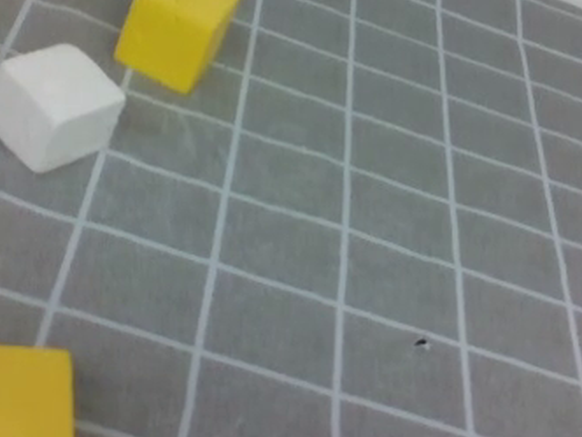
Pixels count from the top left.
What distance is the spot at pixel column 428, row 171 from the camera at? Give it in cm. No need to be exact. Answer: 48 centimeters, roughly.
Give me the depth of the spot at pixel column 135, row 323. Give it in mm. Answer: Maybe 355 millimeters.
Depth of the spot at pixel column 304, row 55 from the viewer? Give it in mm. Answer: The camera is 507 millimeters from the spot at pixel column 304, row 55.
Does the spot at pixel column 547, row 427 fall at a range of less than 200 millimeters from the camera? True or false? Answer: False.
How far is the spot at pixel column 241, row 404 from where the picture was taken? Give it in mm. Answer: Looks like 350 millimeters.
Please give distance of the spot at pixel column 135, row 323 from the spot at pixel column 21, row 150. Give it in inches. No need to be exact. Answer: Around 3 inches.
